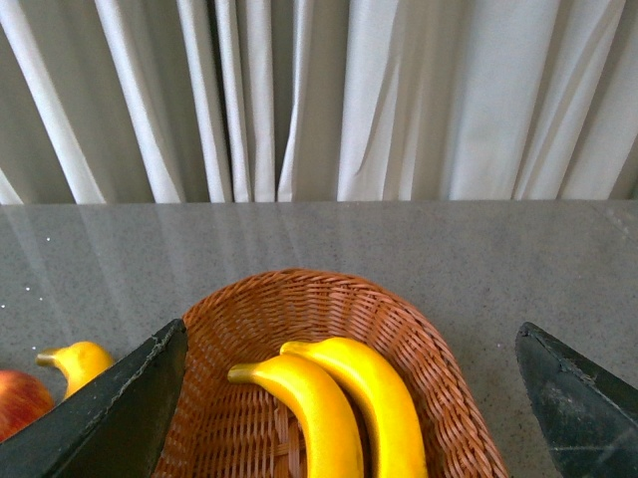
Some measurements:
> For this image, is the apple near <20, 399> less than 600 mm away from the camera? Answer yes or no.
Yes
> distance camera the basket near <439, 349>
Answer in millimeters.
About 313 mm from the camera.
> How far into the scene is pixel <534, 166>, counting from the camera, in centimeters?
It's roughly 61.1 cm from the lens.
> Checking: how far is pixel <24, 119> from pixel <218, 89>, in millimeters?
Best guess: 313 mm.
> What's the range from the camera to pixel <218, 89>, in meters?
It's 0.583 m away.
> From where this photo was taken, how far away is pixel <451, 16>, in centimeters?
That's 51.3 cm.
